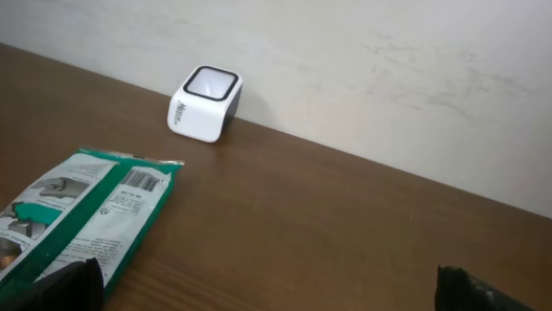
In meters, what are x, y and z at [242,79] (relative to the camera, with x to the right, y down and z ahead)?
(-0.064, -0.142, 0.632)

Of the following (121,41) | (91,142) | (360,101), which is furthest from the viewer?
(121,41)

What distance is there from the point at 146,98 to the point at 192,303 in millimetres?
465

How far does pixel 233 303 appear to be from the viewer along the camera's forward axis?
0.961ft

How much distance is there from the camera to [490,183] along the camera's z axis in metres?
0.597

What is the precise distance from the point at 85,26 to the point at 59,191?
1.573 ft

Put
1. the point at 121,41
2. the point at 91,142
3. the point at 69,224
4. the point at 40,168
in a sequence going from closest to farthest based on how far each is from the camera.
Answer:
the point at 69,224 → the point at 40,168 → the point at 91,142 → the point at 121,41

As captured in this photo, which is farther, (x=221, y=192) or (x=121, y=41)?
(x=121, y=41)

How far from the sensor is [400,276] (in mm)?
374

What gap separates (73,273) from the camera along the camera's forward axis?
84 millimetres

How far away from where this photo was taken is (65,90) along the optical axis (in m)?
0.593

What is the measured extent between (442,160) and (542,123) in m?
0.149

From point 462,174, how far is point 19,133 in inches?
27.38

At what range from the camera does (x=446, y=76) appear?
0.548 meters

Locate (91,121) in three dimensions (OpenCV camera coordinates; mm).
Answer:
(-288, -52, 516)

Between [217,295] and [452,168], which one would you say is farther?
[452,168]

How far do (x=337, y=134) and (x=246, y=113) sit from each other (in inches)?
6.98

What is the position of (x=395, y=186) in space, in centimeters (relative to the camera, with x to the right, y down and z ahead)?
(19.4, 5.1, 55.9)

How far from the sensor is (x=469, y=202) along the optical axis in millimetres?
572

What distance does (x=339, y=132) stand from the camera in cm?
62.8

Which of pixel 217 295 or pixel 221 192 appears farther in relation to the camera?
pixel 221 192

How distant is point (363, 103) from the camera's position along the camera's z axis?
0.597 meters

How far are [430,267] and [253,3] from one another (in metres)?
0.477
